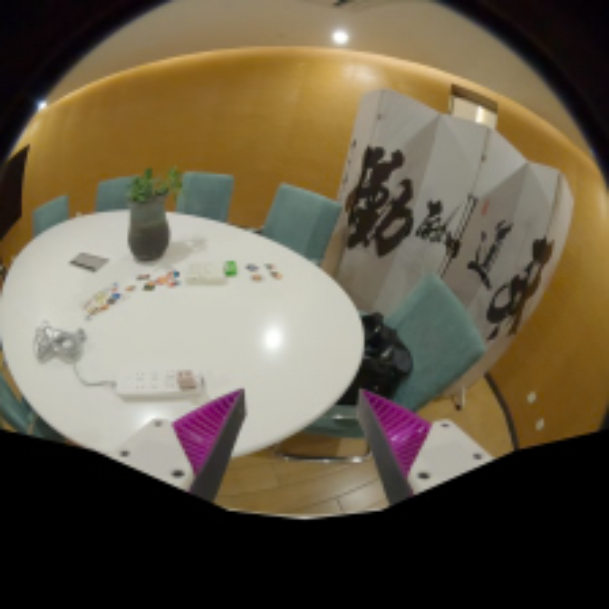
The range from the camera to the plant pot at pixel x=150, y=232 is 76.8 cm.
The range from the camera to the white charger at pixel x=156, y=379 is 45.6 cm.
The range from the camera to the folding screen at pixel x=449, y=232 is 117.7 cm.
